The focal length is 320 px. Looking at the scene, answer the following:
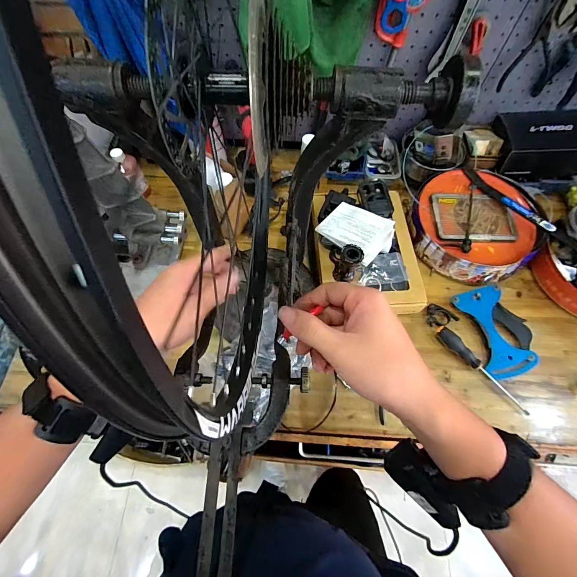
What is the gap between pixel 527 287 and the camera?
0.781 meters

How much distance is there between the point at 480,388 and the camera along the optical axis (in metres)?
0.672

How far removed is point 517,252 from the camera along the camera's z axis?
30.05 inches

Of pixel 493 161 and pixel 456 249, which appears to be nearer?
pixel 456 249

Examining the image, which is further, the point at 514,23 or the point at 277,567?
the point at 514,23

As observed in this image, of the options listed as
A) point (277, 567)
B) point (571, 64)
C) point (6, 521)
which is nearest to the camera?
point (6, 521)

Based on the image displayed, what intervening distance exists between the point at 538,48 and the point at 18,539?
7.075 ft

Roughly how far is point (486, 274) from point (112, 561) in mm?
1562

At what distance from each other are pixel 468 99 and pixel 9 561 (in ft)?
6.080

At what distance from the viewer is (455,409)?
232 mm

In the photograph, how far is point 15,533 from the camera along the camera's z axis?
1.192 m

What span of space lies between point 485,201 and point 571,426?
1.676 ft

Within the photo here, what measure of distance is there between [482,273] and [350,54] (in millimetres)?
560

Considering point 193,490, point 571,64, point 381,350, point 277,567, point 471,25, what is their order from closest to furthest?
1. point 381,350
2. point 277,567
3. point 471,25
4. point 571,64
5. point 193,490

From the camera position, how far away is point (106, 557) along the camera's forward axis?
3.905 ft

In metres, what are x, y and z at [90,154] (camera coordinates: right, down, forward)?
(-0.314, -0.213, 0.497)

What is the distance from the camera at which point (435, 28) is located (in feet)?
2.180

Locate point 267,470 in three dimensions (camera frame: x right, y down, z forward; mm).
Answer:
(-84, 710, 1270)

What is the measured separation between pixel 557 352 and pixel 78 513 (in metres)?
1.648

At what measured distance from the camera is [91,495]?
124.4cm

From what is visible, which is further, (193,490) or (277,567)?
(193,490)

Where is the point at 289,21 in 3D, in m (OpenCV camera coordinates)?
(0.002, -0.502, 0.588)

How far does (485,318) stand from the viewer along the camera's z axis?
715mm
